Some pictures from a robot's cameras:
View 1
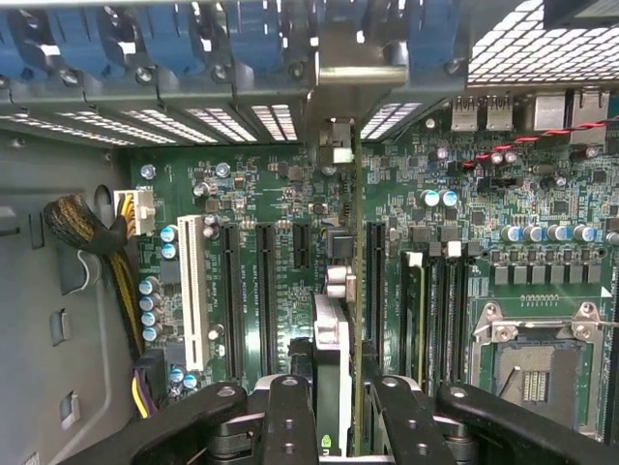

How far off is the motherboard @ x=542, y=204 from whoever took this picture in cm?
The depth is 21.2 cm.
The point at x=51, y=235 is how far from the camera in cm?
Depth: 15.9 cm.
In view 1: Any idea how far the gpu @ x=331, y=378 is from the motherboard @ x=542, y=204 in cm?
I get 16.1 cm.
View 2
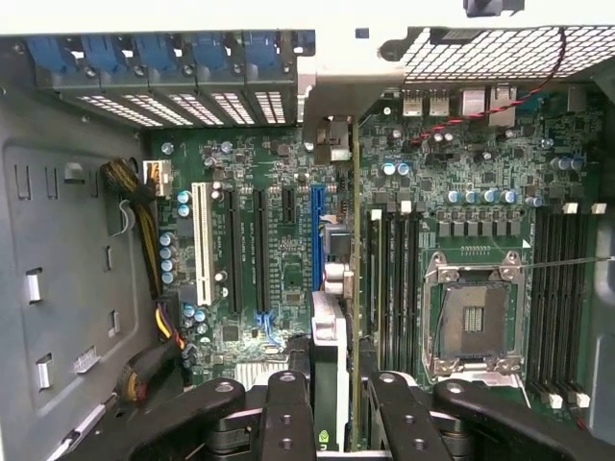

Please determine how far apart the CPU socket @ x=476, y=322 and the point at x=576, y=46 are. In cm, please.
Roughly 18.9 cm.
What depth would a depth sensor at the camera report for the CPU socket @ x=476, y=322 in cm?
28.4 cm or so.
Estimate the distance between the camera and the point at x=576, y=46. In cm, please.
Its depth is about 17.5 cm.
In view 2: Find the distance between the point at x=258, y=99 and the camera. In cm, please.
Roughly 18.6 cm.
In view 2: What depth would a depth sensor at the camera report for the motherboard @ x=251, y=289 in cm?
Approximately 27.8 cm.
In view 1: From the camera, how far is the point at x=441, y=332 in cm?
Maybe 22.0 cm.
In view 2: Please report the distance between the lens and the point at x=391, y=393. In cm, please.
Approximately 9.9 cm.
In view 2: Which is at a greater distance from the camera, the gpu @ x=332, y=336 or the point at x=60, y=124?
My answer is the point at x=60, y=124.
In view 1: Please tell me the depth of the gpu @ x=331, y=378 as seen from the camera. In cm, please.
About 13.2 cm from the camera.
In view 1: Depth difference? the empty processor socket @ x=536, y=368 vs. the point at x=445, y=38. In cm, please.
13.3 cm farther.
